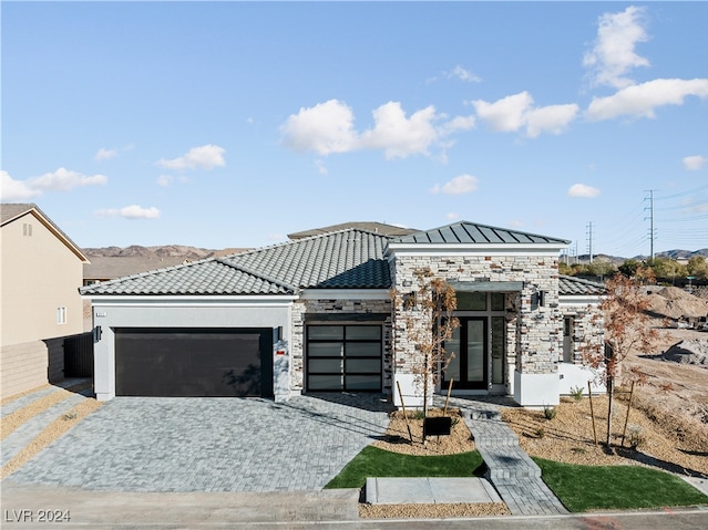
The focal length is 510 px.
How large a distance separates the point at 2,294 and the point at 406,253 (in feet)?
58.9

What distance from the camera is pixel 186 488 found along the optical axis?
11410 mm

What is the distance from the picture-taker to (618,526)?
977 centimetres

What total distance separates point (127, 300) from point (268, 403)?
623 cm

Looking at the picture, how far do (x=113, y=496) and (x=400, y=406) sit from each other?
872cm

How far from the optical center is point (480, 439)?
1378cm

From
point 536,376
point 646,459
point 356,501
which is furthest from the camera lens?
point 536,376

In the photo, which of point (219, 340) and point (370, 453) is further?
point (219, 340)

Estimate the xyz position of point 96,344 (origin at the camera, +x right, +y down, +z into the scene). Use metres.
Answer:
(-9.12, 2.83, 17.98)

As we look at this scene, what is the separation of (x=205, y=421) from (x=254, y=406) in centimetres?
189

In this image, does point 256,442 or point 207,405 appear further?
point 207,405

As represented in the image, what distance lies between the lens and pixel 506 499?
10.8m

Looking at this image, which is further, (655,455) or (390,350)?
(390,350)

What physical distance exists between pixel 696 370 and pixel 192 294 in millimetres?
27363

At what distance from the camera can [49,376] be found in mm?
21077

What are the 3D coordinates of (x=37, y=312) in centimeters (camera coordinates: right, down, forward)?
(-1525, 230, 2439)

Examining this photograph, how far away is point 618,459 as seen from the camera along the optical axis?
42.0ft

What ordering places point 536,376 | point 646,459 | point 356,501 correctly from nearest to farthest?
point 356,501 → point 646,459 → point 536,376

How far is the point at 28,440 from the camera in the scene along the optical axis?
14.3 meters

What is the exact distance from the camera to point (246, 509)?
10439mm

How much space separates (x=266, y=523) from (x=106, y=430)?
7.58 metres

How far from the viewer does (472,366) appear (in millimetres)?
18385

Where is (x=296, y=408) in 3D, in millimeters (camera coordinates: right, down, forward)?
(-1929, 4830, 16970)
